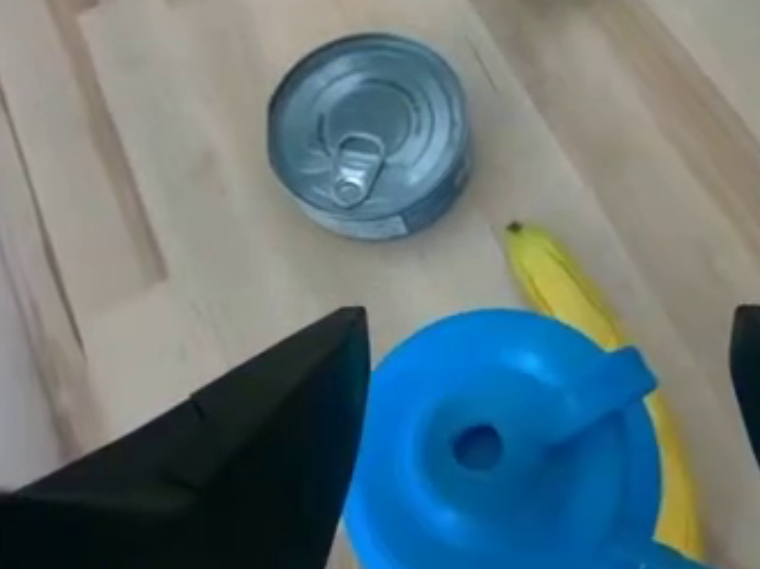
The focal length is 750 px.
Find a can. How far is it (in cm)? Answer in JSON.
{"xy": [367, 114], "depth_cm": 31.2}
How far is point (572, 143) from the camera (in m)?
0.333
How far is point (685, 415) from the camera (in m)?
0.289
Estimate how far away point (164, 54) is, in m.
0.362
